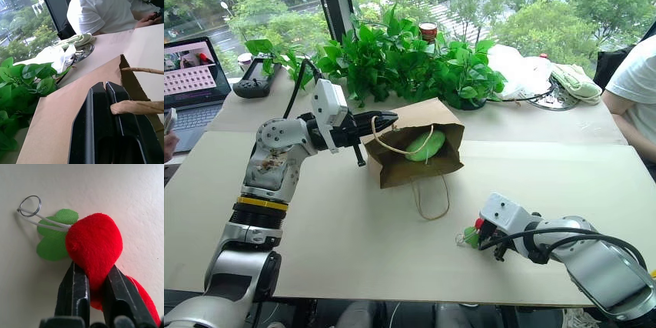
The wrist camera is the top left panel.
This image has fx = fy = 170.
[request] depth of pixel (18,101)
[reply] 38 cm.
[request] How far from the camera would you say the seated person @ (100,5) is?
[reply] 90 cm.
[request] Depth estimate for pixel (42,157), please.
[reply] 16 cm.
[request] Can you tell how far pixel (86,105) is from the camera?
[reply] 7 cm.
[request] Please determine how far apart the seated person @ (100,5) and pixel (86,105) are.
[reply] 93 cm.
